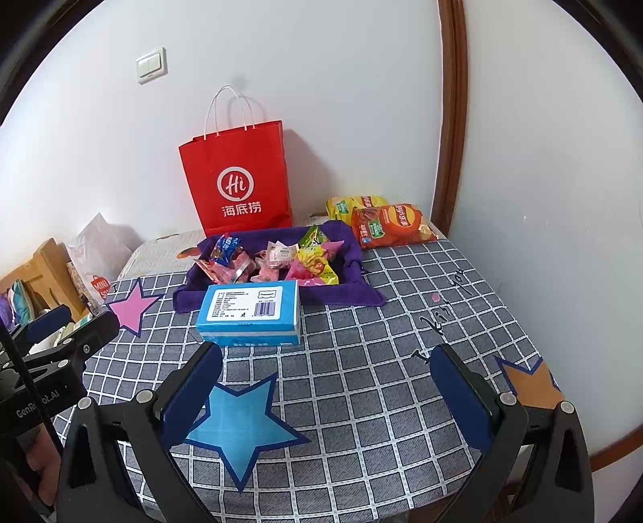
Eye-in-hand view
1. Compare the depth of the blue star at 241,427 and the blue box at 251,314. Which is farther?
The blue box
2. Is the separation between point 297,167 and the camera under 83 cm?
Yes
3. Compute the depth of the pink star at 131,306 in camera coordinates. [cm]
Roughly 42.9 cm
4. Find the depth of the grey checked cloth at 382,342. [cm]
Roughly 36.1 cm
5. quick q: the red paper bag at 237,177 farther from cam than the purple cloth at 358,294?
Yes
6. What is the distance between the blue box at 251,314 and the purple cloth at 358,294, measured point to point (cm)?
Roughly 17.6 cm
